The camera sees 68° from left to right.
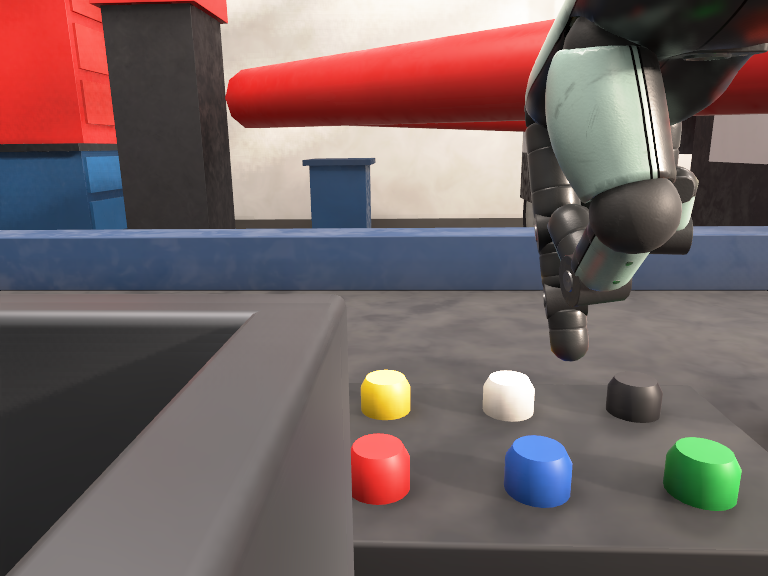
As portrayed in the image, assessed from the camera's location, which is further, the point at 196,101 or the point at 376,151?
the point at 376,151

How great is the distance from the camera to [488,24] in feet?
20.132

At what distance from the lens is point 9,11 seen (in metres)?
3.633

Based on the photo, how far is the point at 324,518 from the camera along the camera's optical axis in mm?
60

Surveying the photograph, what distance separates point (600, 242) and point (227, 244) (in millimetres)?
504

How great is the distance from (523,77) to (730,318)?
25.76 inches

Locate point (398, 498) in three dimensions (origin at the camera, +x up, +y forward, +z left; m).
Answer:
(-0.082, 0.222, -0.006)

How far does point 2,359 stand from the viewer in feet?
0.245

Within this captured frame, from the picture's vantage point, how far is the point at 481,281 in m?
0.602

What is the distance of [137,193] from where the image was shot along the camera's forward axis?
1.728 meters

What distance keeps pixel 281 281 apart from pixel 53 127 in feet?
13.014

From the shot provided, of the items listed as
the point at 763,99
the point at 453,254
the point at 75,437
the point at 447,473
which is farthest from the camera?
the point at 763,99

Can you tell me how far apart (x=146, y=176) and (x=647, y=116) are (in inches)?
70.15

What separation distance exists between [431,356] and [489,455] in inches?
6.57

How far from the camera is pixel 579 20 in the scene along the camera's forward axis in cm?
15.2

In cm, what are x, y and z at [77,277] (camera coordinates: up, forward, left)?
(1.2, 62.2, 33.7)

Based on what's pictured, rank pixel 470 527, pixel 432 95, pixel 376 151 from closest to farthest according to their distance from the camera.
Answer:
1. pixel 470 527
2. pixel 432 95
3. pixel 376 151

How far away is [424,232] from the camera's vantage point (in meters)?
0.614

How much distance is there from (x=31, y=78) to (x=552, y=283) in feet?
14.665

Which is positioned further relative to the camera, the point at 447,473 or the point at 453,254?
the point at 453,254

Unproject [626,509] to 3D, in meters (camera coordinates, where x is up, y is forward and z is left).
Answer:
(-0.084, 0.214, -0.092)

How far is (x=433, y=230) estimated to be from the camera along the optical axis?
0.628m

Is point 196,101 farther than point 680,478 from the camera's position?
Yes
